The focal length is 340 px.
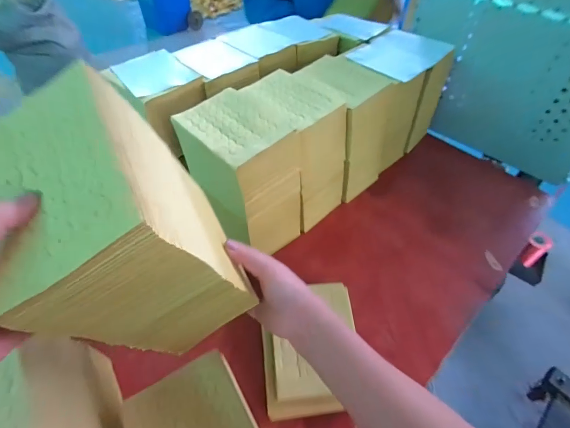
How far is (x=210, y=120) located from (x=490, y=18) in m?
0.658

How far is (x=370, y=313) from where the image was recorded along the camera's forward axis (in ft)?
1.806

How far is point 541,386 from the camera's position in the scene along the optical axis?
115.8 centimetres

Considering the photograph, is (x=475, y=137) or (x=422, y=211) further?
(x=475, y=137)

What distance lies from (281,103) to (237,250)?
297 mm

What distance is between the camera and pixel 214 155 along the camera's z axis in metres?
0.465

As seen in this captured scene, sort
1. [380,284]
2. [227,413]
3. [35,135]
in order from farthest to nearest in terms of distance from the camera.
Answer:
1. [380,284]
2. [227,413]
3. [35,135]

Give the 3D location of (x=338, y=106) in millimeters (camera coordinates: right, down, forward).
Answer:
(86, -172, 540)

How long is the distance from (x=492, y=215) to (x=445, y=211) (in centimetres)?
10.3

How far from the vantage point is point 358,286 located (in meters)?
0.572

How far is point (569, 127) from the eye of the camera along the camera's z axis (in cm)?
71.8

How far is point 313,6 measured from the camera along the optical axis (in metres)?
1.113

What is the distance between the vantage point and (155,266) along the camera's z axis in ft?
0.788

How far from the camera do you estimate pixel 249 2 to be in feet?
3.977

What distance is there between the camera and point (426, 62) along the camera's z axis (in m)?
0.670

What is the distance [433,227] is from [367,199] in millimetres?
141

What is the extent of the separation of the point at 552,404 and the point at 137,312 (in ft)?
4.785

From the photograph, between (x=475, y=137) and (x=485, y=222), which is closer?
(x=485, y=222)

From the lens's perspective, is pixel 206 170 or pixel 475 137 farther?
pixel 475 137

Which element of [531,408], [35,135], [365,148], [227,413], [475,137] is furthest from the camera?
[531,408]

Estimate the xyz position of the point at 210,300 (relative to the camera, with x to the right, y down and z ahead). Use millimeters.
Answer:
(-73, 85, 327)

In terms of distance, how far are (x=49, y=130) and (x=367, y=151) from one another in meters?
0.551

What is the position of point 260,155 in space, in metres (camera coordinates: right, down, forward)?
(-0.034, -0.081, 0.466)
